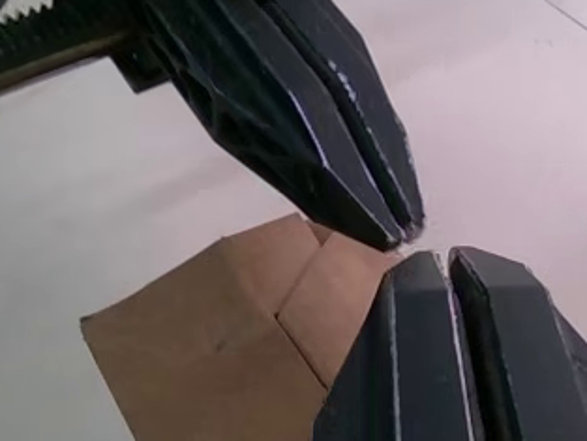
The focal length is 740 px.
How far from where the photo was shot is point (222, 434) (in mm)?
133

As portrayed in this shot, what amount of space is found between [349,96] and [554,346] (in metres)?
0.071

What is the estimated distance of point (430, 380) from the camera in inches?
2.59

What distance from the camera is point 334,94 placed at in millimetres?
131

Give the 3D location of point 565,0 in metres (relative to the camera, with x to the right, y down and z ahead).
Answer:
(0.130, -0.105, 0.342)

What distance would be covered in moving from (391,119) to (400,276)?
51 millimetres

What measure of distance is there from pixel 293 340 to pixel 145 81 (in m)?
0.065

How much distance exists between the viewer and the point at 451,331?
0.236 feet

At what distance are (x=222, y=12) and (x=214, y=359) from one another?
6.3 cm

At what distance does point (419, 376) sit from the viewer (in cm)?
6.6

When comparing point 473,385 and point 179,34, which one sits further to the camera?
point 179,34

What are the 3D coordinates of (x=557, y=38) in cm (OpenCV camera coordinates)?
(12.0, -8.3, 32.4)

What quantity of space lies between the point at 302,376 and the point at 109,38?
0.076 m

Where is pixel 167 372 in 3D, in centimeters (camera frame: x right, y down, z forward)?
(-2.4, 2.9, 14.4)

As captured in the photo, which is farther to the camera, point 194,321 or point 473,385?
point 194,321

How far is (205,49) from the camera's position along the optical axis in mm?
134

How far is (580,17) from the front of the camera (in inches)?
13.12

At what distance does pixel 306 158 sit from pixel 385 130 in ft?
0.051

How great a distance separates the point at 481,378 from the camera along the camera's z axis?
0.222 feet

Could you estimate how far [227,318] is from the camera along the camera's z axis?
0.145m
